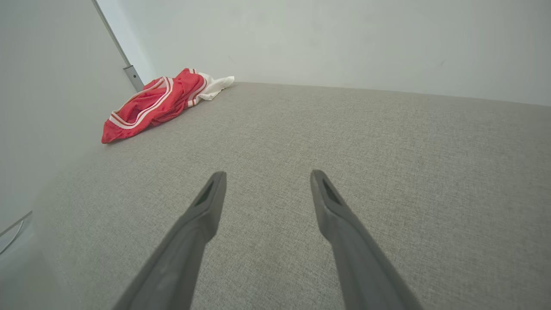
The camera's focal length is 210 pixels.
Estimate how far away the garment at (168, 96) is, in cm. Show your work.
Actual span ~ 24.1 cm
Endpoints: (103, 129), (210, 76)
Span in the image = sqrt((210 - 103)**2 + (129 - 76)**2) = 119 px
Depth = focal length * actual span / span in the image = 210 * 24.1 / 119 = 42.5 cm
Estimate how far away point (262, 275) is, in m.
0.16
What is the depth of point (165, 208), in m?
0.24
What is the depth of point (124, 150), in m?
0.36
